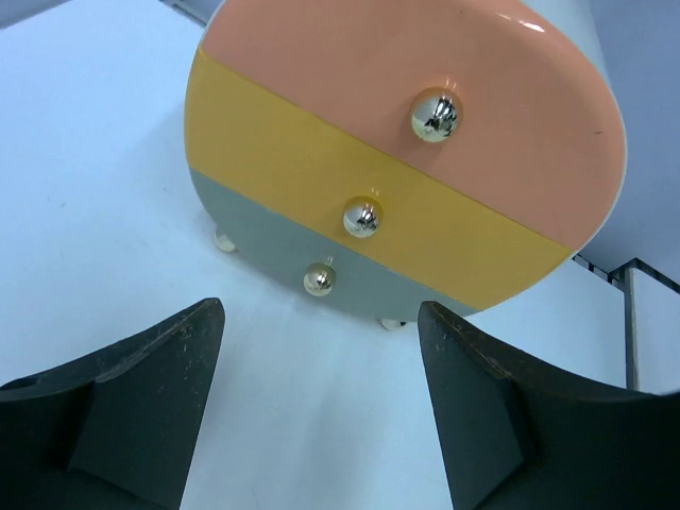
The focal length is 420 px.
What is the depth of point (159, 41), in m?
0.416
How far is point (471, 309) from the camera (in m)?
0.277
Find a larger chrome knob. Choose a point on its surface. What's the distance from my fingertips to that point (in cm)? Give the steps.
Where the fingertips would meet: pixel (320, 309), depth ≈ 14.9 cm
Larger chrome knob: pixel (436, 114), depth ≈ 17.5 cm
Forward = object depth - fingertip depth = 17.5 - 14.9 = 2.6 cm
Right of the fingertips ≈ 4.8 cm
Down from the fingertips ≈ -7.9 cm
Straight-line distance = √(forward² + right² + down²) = √(2.6² + 4.8² + (-7.9)²) = 9.6 cm
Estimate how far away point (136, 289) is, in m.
0.293
